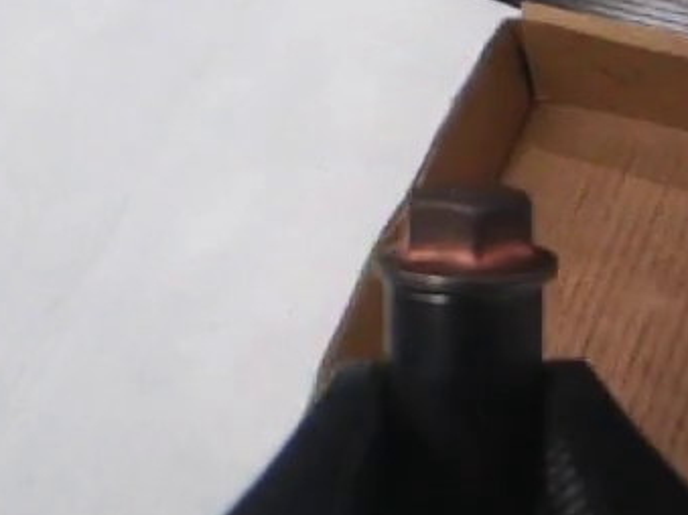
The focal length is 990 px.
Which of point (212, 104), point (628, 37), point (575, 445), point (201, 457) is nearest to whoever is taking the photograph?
point (575, 445)

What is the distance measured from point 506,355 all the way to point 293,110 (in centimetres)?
24.1

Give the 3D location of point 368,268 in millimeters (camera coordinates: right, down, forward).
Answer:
(6, 3, 267)

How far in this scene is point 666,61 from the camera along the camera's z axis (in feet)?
0.843

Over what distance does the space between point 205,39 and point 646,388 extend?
7.72 inches

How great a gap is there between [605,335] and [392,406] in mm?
177

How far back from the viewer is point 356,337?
26.5 cm

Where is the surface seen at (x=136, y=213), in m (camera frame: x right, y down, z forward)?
(-0.068, -0.015, 0.342)

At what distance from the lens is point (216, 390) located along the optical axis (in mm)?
311

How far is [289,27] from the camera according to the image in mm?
348

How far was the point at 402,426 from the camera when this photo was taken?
0.109 metres

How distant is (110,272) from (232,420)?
0.069 metres

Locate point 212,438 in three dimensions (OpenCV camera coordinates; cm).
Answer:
(-3.8, 5.3, 30.6)

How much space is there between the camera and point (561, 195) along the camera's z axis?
29.1cm

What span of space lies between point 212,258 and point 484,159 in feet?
0.314

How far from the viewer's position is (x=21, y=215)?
35.8cm

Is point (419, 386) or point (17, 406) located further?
point (17, 406)

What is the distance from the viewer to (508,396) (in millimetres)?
106

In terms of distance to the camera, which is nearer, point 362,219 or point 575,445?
point 575,445

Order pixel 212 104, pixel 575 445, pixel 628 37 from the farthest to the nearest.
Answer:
pixel 212 104 > pixel 628 37 > pixel 575 445

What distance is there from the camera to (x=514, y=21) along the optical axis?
0.907 ft

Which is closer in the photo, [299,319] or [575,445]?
[575,445]

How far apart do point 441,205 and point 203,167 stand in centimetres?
24.0
